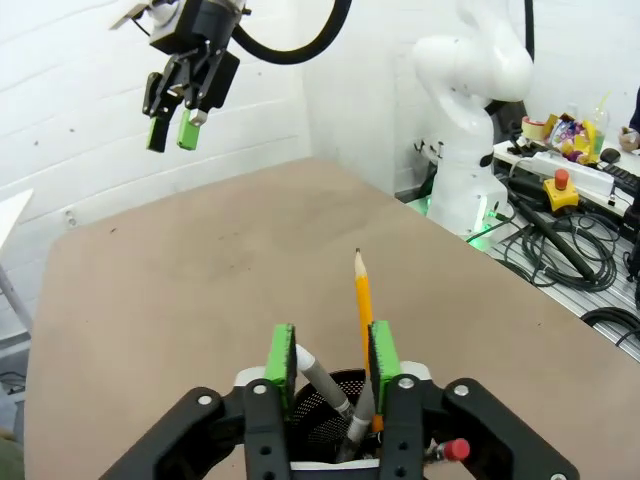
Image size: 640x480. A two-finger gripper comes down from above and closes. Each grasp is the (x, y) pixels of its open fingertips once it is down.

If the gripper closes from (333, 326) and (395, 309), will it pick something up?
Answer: Yes

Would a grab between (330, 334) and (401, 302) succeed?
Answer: Yes

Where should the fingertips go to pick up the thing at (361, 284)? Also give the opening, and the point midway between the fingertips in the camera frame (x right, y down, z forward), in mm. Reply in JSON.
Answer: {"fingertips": [[336, 313], [383, 302]], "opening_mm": 29, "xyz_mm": [23, 36, 205]}

